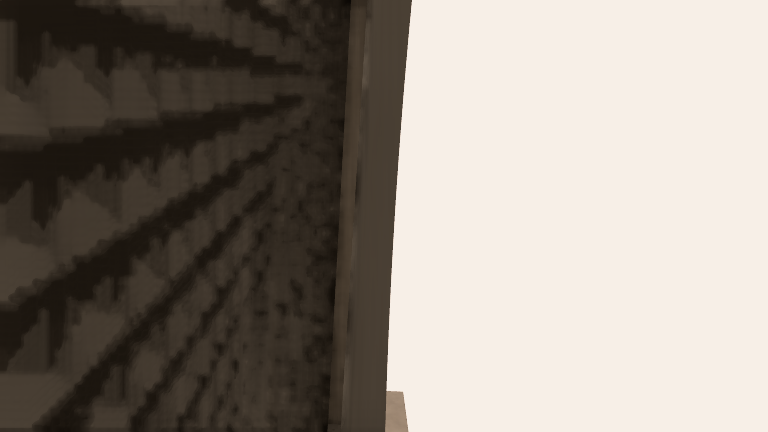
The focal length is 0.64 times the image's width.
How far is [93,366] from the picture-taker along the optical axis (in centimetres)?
15.5

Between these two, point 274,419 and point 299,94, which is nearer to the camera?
point 274,419

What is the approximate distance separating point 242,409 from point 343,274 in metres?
2.444

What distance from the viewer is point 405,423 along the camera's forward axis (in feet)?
10.304

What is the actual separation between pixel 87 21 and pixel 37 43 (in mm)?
25

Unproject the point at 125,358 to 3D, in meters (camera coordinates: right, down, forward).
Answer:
(-0.093, 0.051, 0.178)

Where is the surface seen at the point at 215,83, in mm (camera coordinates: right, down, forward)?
(-91, -71, 266)

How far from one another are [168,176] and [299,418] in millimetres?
834

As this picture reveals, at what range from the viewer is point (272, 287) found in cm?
50.8

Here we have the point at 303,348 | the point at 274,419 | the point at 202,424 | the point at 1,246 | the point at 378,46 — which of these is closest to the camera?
the point at 378,46

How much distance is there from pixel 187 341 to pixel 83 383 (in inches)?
3.82

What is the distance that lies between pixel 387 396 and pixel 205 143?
11.139 ft

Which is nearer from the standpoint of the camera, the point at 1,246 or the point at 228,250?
the point at 1,246

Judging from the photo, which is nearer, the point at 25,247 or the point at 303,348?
the point at 25,247

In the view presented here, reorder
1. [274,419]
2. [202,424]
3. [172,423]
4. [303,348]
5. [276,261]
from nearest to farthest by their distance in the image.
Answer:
[172,423] < [202,424] < [276,261] < [274,419] < [303,348]

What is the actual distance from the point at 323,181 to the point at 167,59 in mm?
1011

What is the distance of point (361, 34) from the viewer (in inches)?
98.32

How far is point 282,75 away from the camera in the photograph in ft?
1.600

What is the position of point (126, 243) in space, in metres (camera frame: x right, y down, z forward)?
(-0.090, 0.010, 0.173)

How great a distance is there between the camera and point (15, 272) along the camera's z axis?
116 millimetres

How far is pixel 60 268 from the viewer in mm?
134

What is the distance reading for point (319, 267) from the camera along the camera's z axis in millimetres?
1259

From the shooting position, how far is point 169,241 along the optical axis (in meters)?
0.213
